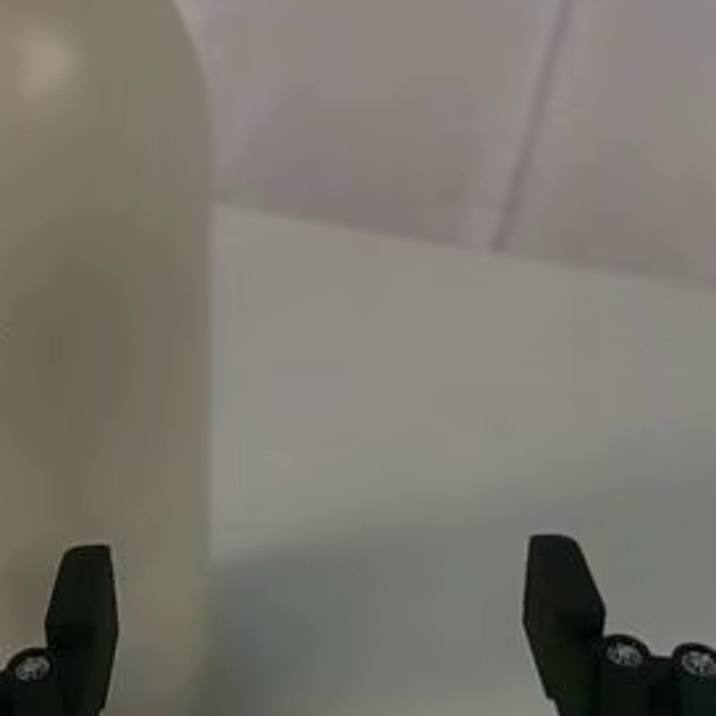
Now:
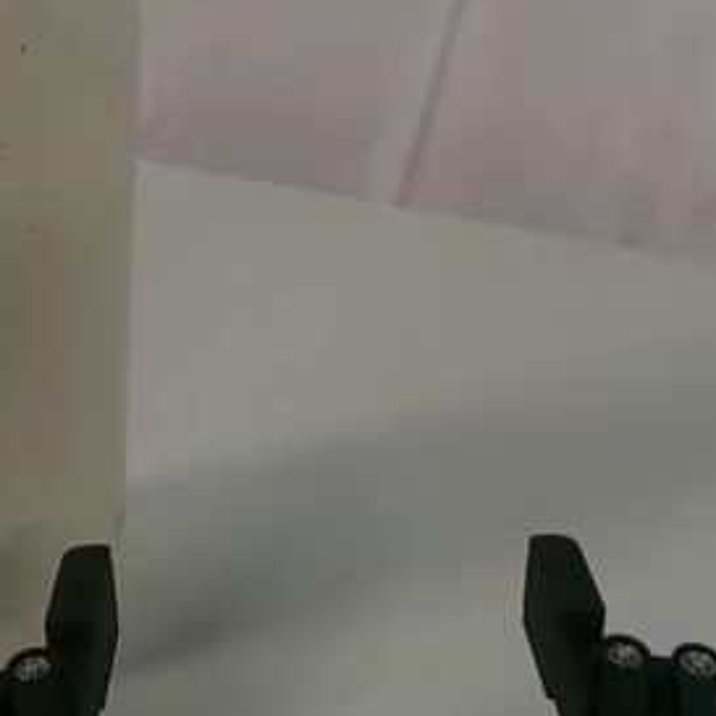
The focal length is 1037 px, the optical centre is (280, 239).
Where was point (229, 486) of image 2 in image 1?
[316, 562]
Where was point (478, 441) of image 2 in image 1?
[574, 516]
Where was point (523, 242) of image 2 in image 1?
[625, 291]
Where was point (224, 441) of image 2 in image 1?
[312, 513]
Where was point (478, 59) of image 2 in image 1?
[576, 101]
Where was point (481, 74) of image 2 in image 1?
[579, 117]
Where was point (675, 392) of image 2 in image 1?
out of view
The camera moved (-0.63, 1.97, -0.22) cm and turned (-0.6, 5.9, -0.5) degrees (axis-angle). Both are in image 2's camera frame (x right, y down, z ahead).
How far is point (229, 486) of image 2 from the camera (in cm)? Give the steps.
Match in image 1: (316, 562)
Lens distortion: small
Without the rotation = (316, 562) rotated by (0.6, -5.9, 0.5) degrees = (206, 551)
Shift in y = 551 - 486 = 65 px
Pixels from centre = 551 - 239 = 312 px
Depth = (focal length × move down - pixels from centre × move ahead) / shift = (1037 × 1.97 - 312 × (-0.22)) / 65 = (2042.89 - (-68.64)) / 65 = 2111.53 / 65 = 32.5 cm
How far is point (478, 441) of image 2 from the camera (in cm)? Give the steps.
Match in image 1: (574, 516)
Lens distortion: small
Without the rotation = (574, 516) rotated by (0.6, -5.9, 0.5) degrees = (459, 500)
Shift in y = 500 - 441 = 59 px
Pixels from centre = 500 - 239 = 261 px
Depth = (focal length × move down - pixels from centre × move ahead) / shift = (1037 × 1.97 - 261 × (-0.22)) / 59 = (2042.89 - (-57.42)) / 59 = 2100.31 / 59 = 35.6 cm
